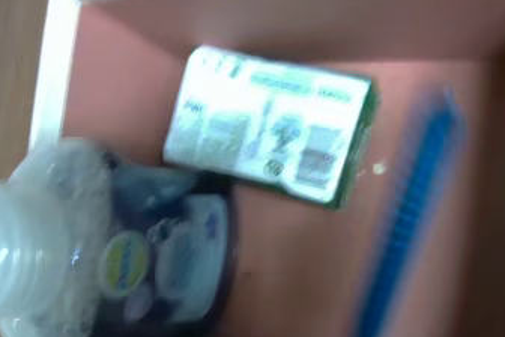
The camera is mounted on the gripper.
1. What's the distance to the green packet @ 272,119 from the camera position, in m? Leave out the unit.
0.209
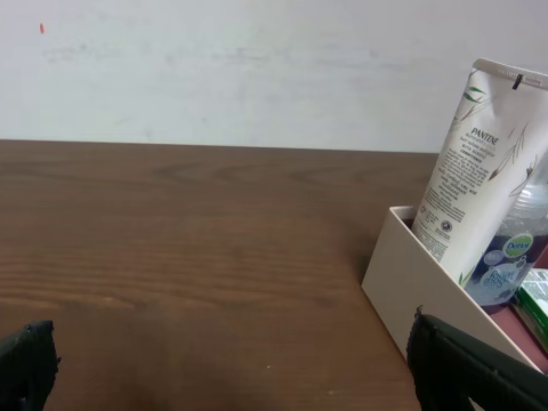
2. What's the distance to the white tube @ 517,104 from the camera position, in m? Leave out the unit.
0.214
